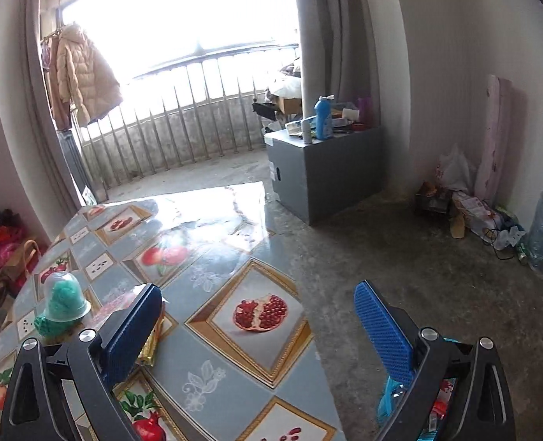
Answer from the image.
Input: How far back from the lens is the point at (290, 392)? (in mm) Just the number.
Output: 177
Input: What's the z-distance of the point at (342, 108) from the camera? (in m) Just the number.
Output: 1.187
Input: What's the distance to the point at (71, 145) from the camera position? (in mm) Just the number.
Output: 1280
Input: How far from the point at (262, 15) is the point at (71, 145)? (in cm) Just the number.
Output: 207.9
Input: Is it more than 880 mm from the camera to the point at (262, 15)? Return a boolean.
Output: true
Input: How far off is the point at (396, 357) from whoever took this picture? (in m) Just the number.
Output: 0.067
